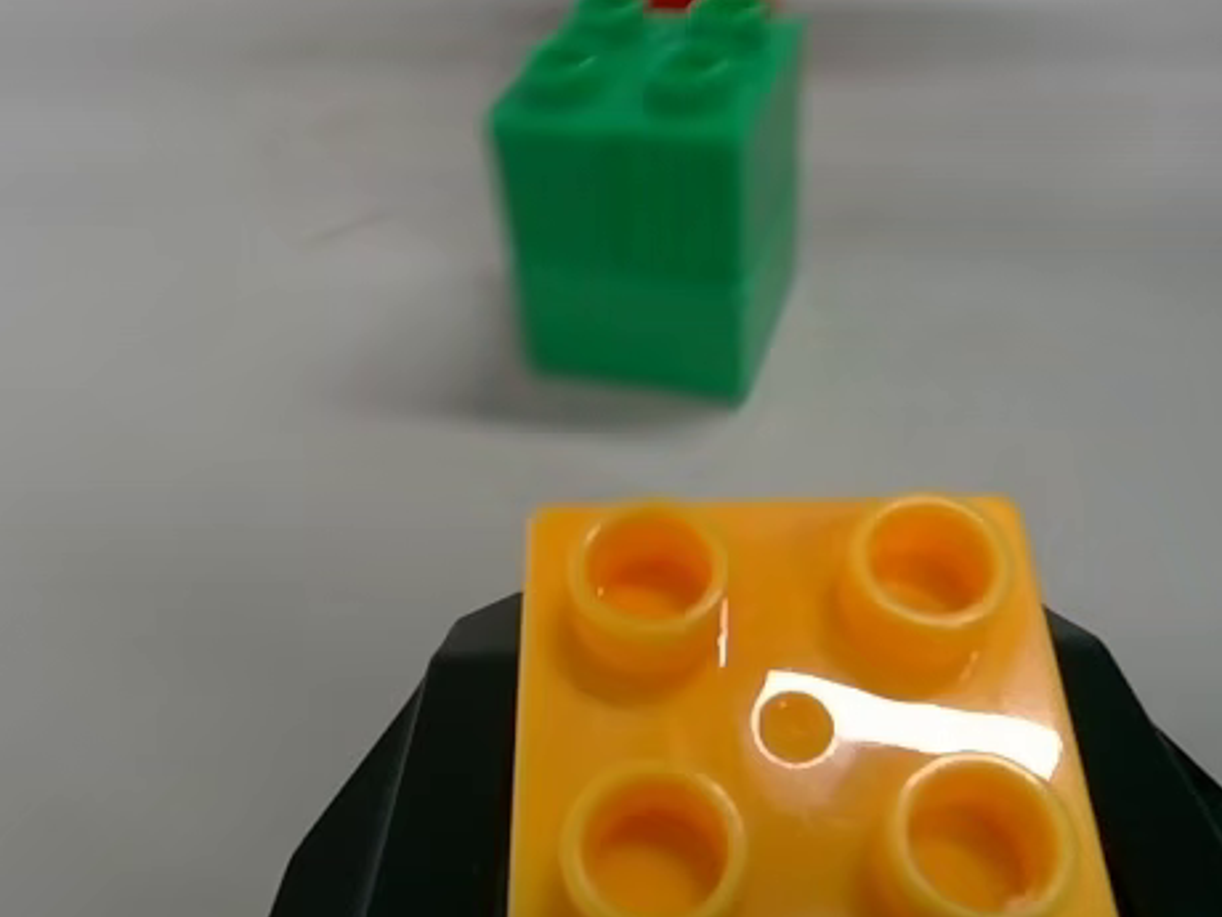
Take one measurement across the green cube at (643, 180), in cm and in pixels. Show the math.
Physical size ~ 5.2 cm
Edge pixels: (638, 381), (649, 12)
Size in the image = sqrt((649 - 638)**2 + (381 - 12)**2) = 369 px
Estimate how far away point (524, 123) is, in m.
0.130
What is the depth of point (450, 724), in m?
0.073
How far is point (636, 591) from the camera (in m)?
0.072
